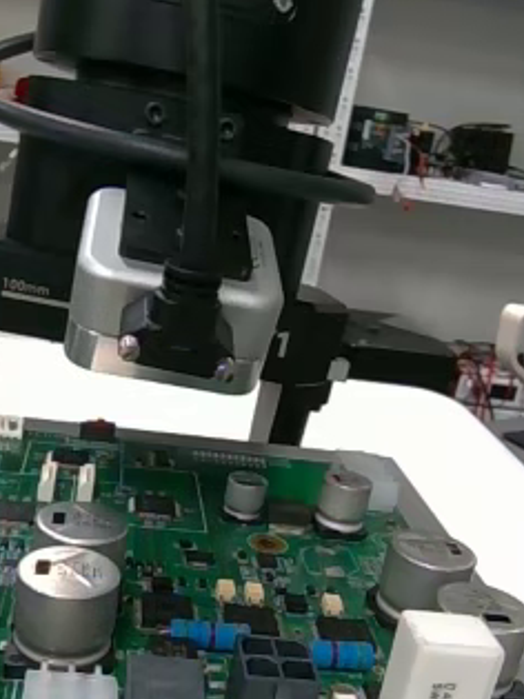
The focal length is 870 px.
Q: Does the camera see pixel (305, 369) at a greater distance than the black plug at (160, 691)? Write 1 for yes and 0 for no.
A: 1
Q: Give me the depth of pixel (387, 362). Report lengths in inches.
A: It's 110.9 inches away.
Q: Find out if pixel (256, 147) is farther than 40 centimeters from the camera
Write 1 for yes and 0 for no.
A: 0
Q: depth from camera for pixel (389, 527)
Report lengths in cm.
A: The camera is 22.8 centimeters from pixel (389, 527).
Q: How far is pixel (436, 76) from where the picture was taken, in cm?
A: I'd estimate 307.2 centimeters.
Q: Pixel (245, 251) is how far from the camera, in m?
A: 0.182 meters, roughly.
